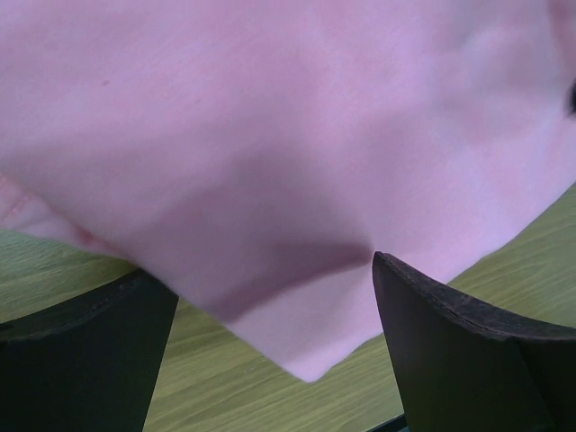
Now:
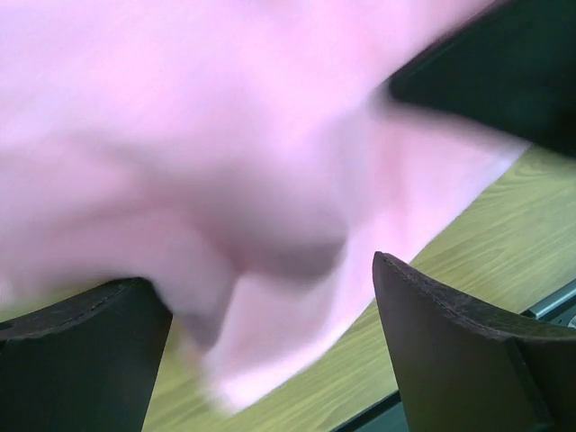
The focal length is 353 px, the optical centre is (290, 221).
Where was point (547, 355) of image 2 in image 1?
on the gripper
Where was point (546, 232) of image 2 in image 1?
out of view
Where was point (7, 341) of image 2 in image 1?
on the gripper
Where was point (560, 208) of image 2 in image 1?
out of view
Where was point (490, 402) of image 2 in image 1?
on the gripper
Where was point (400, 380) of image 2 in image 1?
on the gripper
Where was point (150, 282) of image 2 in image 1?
on the gripper
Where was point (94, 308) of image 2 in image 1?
on the gripper
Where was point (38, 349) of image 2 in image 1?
on the gripper
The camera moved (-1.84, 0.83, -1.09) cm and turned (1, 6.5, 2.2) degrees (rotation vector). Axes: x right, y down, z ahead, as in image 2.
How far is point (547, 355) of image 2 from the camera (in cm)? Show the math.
In image 1: it moves with the camera, so can't triangulate
Estimated depth ≈ 5.0 cm
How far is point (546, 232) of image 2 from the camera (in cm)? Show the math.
In image 1: out of view, so can't triangulate
Estimated depth ≈ 31.3 cm
